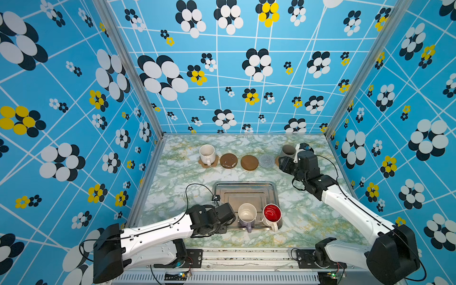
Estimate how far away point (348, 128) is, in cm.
105.9
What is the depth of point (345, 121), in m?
1.081
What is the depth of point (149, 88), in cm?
98.2
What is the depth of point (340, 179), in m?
0.997
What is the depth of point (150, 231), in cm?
46.6
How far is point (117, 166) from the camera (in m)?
0.832
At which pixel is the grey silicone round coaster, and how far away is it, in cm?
(266, 161), 107.6 cm
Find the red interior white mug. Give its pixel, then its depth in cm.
(272, 213), 86.0 cm
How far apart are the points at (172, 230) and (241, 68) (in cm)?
82.0
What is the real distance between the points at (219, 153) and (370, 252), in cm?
83.9
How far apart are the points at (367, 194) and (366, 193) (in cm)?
0.8
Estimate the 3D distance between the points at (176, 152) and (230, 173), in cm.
38.3
